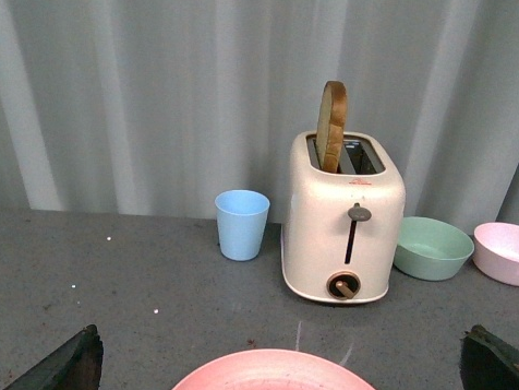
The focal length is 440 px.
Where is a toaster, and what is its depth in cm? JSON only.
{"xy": [341, 226], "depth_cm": 48.5}
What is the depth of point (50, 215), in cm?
74.4
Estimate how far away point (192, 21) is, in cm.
59.6
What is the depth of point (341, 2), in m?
0.562
